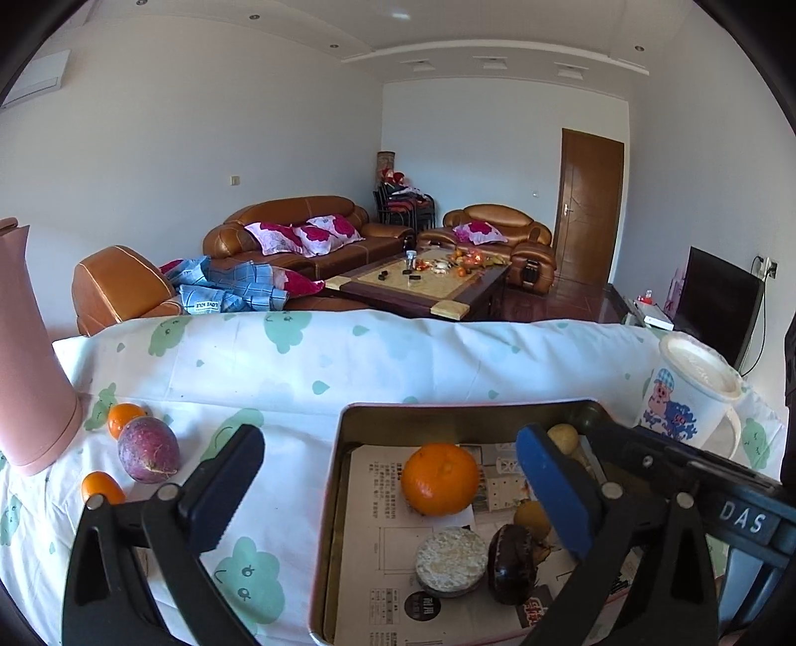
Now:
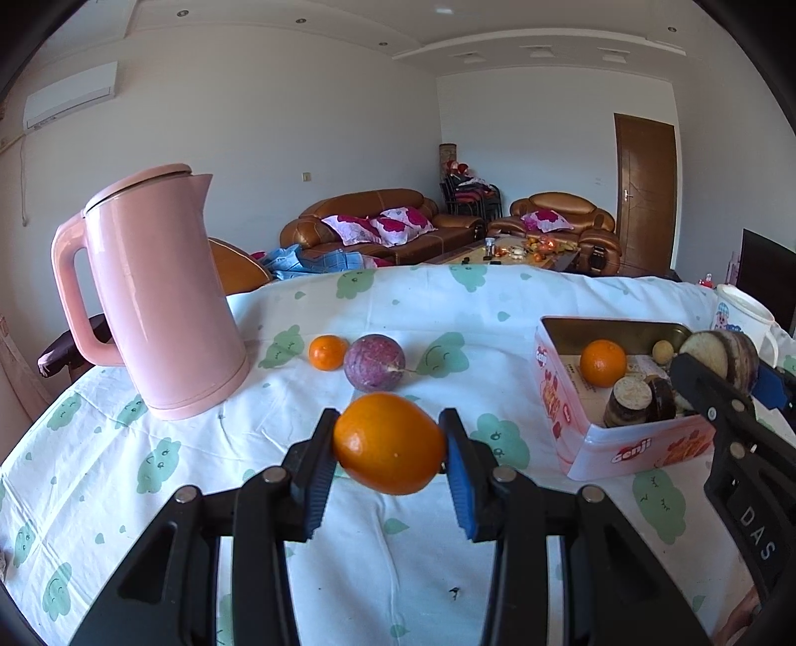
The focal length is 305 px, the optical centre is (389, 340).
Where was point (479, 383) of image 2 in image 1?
[255, 490]
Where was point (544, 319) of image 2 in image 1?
[349, 410]
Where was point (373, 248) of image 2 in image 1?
[291, 259]
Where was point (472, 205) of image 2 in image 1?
[404, 215]
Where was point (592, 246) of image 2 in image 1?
[525, 259]
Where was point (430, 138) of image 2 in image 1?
[369, 145]
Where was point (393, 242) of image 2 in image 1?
[315, 251]
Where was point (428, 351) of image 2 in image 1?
[217, 433]
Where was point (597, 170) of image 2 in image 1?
[537, 184]
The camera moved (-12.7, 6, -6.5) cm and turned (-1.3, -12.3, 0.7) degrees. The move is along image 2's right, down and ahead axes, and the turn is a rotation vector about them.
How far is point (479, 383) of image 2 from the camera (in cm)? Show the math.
In image 1: (255, 490)
Lens distortion: too large to triangulate
Depth by eye: about 25.8 cm
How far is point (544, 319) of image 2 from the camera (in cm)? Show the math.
In image 1: (349, 410)
Lens distortion: too large to triangulate
Depth by eye: about 25.9 cm
